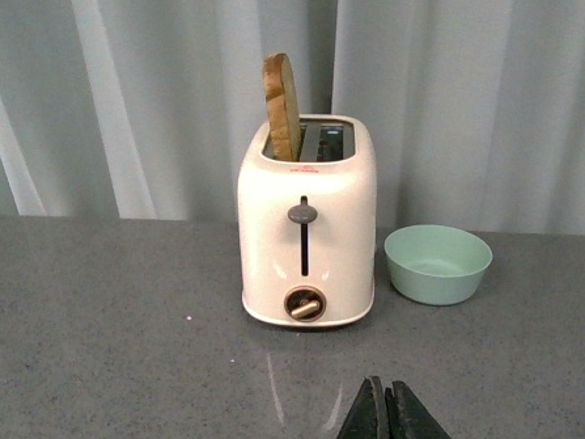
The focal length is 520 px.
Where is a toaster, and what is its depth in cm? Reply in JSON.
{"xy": [305, 211], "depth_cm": 42.8}
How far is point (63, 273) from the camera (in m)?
0.624
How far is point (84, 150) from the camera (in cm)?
71.4
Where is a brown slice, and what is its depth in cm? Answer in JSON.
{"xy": [279, 89], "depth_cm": 47.6}
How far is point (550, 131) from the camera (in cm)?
66.7
